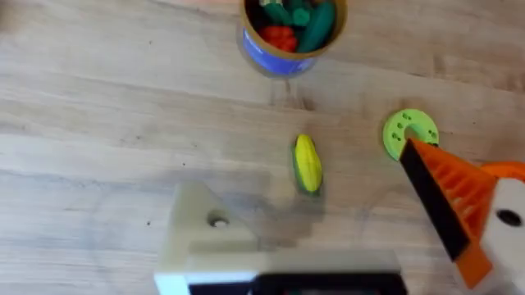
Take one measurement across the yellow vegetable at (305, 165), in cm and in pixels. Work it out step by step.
Physical size ≈ 4.1 cm
Endpoints: (292, 167), (321, 163)
Size in pixels = √((321 - 292)² + (167 - 163)²) = 29 px
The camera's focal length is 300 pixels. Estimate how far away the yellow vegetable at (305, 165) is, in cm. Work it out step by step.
Distance = focal length · physical size / size in pixels = 300 · 4.1 / 29 = 42.4 cm
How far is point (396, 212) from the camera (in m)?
0.47
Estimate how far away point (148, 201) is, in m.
0.40
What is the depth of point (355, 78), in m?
0.50
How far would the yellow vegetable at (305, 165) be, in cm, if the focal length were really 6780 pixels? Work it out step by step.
Distance = focal length · physical size / size in pixels = 6780 · 4.1 / 29 = 958.6 cm
